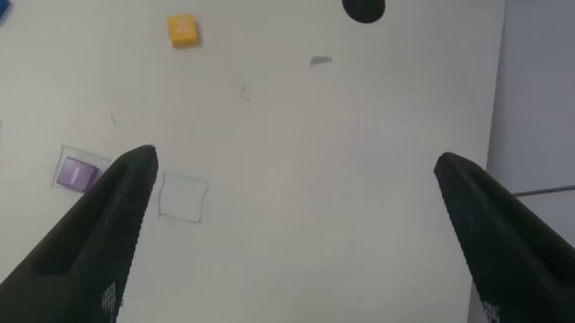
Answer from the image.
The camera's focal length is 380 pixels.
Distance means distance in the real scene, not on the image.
<question>How far are the point at column 109, row 51 and the point at column 46, row 163 from each other?</question>
<answer>14.2 centimetres</answer>
<question>How do the point at column 46, row 163 and the point at column 491, row 37 compare, which is closer to the camera?</question>
<answer>the point at column 46, row 163</answer>
<question>Distance of the point at column 381, row 208 from camera < 20 centimetres?</question>
<answer>no</answer>
